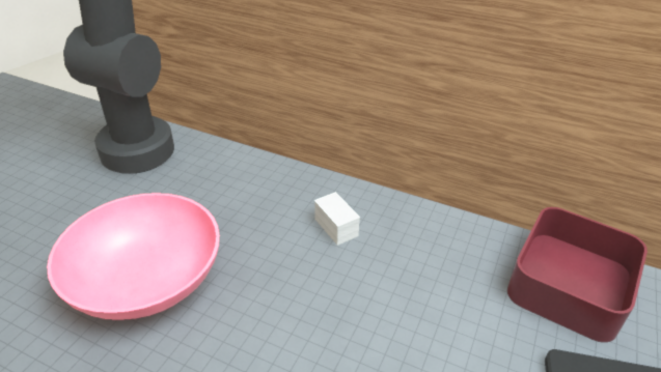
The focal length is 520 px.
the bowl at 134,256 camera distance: 564 millimetres
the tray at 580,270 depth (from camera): 558 millimetres
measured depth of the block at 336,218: 578 millimetres
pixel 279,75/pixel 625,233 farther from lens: pixel 279,75
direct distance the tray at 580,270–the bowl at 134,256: 476 millimetres
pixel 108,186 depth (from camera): 661 millimetres
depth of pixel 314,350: 482 millimetres
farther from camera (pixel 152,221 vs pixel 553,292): pixel 152,221
